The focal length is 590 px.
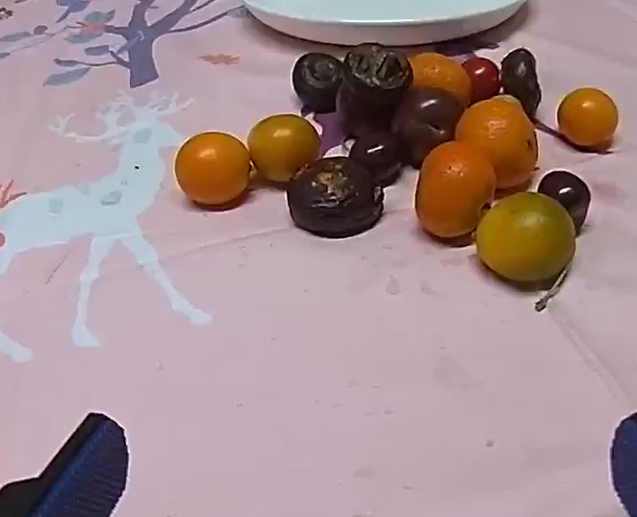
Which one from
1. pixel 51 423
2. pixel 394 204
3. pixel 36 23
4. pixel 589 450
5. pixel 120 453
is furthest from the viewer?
pixel 36 23

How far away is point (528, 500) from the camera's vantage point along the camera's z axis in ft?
0.554

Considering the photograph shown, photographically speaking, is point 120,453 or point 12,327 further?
point 12,327

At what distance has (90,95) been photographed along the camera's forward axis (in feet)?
1.376

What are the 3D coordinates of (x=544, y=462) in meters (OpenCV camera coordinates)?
(0.074, 0.068, 0.178)

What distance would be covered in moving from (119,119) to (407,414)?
29.2 cm

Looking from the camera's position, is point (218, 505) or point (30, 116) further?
point (30, 116)

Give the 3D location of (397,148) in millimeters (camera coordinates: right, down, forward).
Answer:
(40, -57, 299)

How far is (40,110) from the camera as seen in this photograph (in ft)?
1.359

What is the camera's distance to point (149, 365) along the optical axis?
0.234 meters

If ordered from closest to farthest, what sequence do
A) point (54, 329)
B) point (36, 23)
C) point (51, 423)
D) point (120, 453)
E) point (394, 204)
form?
point (120, 453) → point (51, 423) → point (54, 329) → point (394, 204) → point (36, 23)

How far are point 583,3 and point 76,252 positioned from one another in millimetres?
464

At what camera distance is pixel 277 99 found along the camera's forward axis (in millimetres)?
382

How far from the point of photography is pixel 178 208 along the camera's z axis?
308mm

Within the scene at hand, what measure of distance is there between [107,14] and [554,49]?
436mm

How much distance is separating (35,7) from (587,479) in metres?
0.722

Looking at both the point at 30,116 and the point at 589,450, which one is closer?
the point at 589,450

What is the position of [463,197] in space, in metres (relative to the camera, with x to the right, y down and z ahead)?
(0.062, -0.026, 0.248)

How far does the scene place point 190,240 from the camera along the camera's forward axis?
287 millimetres

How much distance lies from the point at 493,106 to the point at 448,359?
0.133 metres

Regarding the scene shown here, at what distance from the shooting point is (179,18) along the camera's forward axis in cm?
51.4

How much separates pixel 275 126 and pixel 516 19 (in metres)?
0.268

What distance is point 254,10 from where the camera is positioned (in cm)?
43.1
